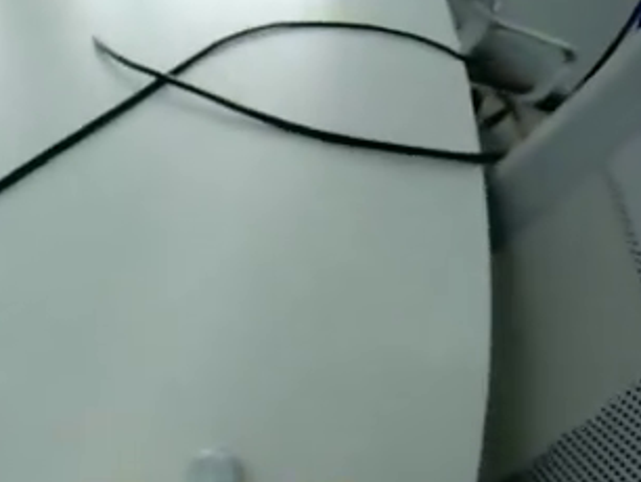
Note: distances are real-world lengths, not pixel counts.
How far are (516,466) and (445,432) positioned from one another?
4.4 centimetres

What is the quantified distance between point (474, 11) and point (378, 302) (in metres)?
1.244

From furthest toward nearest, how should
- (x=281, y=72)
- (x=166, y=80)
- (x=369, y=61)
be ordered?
1. (x=369, y=61)
2. (x=281, y=72)
3. (x=166, y=80)

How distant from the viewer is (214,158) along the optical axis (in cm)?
25.3

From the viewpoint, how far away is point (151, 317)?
0.177 m

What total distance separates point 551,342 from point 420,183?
0.399 feet

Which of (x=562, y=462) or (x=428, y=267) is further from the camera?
(x=428, y=267)

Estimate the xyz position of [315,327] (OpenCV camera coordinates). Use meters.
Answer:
(-0.002, 0.037, 0.189)

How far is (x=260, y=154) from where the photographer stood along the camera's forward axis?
0.262 m

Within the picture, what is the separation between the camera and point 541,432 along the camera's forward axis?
178 millimetres

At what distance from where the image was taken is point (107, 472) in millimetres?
131

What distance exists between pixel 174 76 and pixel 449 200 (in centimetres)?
22.0

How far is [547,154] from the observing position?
25.1 centimetres

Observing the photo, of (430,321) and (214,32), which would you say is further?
(214,32)

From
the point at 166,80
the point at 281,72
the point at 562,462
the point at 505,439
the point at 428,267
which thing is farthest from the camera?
the point at 281,72

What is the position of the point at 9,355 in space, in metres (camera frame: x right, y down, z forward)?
(-0.130, 0.046, 0.150)

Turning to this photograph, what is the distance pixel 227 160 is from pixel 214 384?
0.452ft

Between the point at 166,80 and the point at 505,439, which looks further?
the point at 166,80

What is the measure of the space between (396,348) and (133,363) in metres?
0.113

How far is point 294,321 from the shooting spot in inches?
7.46

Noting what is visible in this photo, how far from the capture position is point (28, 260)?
18.3cm

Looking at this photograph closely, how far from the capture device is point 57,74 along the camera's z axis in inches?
12.11

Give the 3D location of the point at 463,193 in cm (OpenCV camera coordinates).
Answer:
(9.2, -3.1, 27.3)
